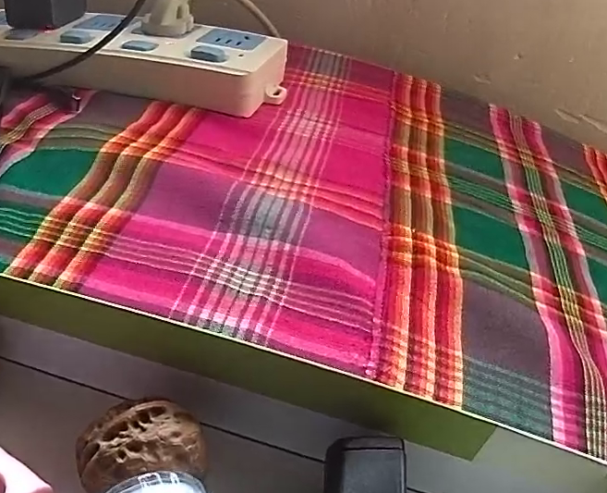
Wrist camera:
Input: Which of the spot at pixel x=0, y=318 and the spot at pixel x=530, y=404 is the camera farther from?
Output: spot at pixel x=530, y=404
Input: Which of the spot at pixel x=32, y=391 and the spot at pixel x=385, y=135 is the camera farther from?
Output: spot at pixel x=385, y=135
Input: Which of the spot at pixel x=515, y=289 and the spot at pixel x=443, y=122 is the camera farther from?
Output: spot at pixel x=443, y=122
Input: The spot at pixel x=443, y=141 — depth in mm? Roughly is fine. Digits only.
Output: 323
Input: I'm wondering how far the spot at pixel x=530, y=404 is from the spot at pixel x=515, y=289. (in mm) Roughly is fine. Digits only.
Output: 60
Input: Taking depth into account, what's the distance between the spot at pixel x=0, y=318 and the spot at pixel x=443, y=122 in mm? Roughly is fine. Digits only.
Output: 288
Input: Between the spot at pixel x=385, y=135 and the spot at pixel x=32, y=391, how far is it in mm? Roughly is fine. Digits only.
Output: 234
